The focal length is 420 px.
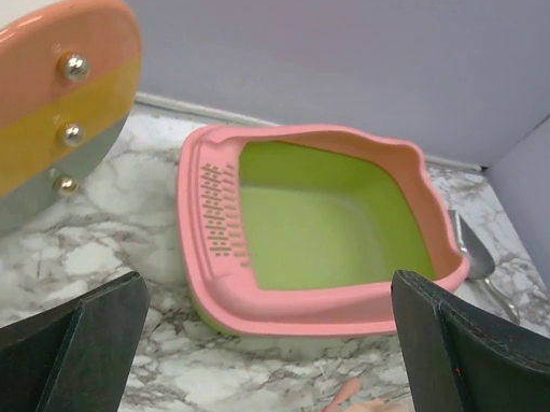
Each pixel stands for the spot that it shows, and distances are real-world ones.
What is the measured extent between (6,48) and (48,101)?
69 mm

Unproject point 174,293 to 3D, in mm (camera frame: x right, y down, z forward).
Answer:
(-117, 102, 493)

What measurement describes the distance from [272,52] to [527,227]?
0.684 metres

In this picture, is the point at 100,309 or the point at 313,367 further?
the point at 313,367

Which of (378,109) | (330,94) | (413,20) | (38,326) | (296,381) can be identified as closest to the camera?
(38,326)

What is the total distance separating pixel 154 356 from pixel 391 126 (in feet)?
2.022

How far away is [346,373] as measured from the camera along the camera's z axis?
0.523 meters

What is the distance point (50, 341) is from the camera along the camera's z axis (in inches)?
3.49

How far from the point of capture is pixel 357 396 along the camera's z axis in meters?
0.510

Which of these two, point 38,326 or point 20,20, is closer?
point 38,326

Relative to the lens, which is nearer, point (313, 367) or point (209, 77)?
point (313, 367)

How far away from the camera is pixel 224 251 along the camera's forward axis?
1.455 feet

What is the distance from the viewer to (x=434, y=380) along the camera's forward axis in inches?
4.13

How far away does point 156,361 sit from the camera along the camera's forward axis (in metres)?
0.440

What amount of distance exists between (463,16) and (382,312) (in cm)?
48.0

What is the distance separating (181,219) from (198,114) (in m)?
0.295

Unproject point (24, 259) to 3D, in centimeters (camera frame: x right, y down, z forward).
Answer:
(-26.3, 5.7, 44.6)

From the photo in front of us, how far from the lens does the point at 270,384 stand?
1.558 ft

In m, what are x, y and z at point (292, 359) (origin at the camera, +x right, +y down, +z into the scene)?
(0.021, 0.187, 0.504)

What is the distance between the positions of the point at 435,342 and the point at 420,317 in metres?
0.013

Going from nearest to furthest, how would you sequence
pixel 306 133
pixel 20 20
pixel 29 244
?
pixel 20 20, pixel 29 244, pixel 306 133

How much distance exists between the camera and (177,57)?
628 mm

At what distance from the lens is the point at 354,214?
69.7 cm
